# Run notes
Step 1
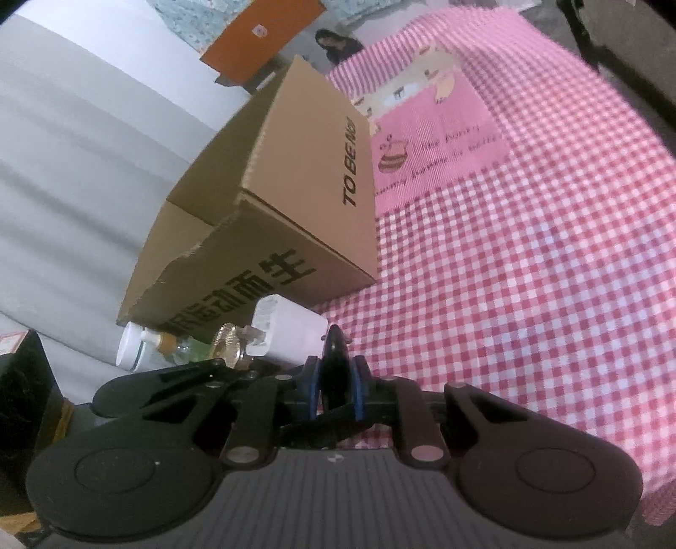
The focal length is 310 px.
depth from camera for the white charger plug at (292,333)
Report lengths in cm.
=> 21.3 cm
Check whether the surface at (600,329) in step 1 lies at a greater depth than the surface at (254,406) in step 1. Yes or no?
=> yes
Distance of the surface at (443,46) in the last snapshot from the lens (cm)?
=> 27.4 cm
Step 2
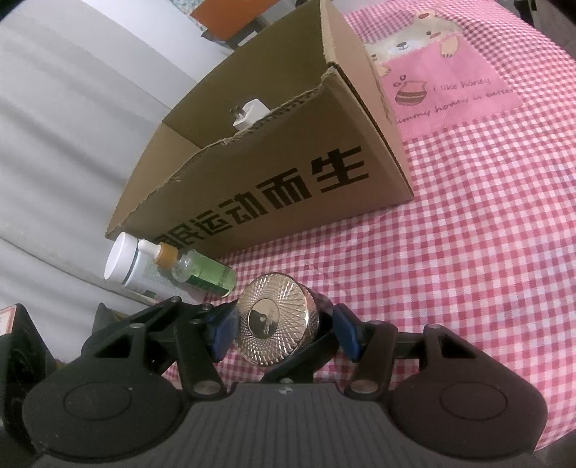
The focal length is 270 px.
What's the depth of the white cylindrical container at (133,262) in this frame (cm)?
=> 23.0 cm
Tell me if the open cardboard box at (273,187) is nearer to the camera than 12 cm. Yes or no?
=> no
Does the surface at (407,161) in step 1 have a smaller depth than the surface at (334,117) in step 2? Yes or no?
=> no
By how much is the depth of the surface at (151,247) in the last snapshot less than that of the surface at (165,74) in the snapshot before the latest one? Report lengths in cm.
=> 83.4 cm
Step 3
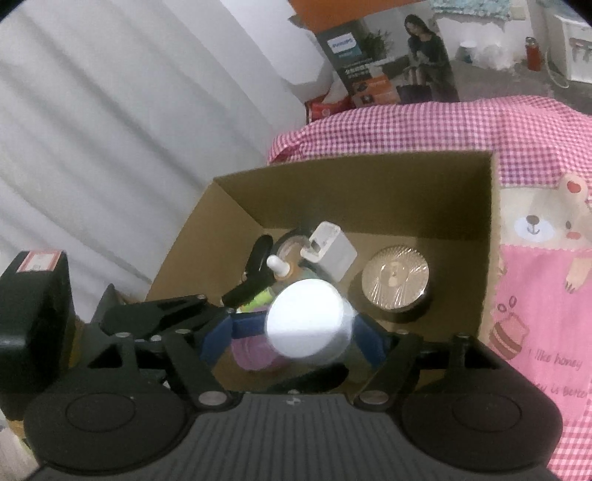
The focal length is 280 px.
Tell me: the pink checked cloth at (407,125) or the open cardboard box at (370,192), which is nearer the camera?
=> the open cardboard box
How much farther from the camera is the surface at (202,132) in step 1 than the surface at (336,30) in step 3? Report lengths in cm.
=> 50.6 cm
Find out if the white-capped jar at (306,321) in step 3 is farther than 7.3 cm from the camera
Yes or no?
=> yes
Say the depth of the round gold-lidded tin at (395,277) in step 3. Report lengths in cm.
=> 21.4 cm
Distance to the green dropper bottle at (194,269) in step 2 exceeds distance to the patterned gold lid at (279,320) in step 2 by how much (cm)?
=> 10.6 cm
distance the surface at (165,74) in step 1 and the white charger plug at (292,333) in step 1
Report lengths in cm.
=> 151.8 cm
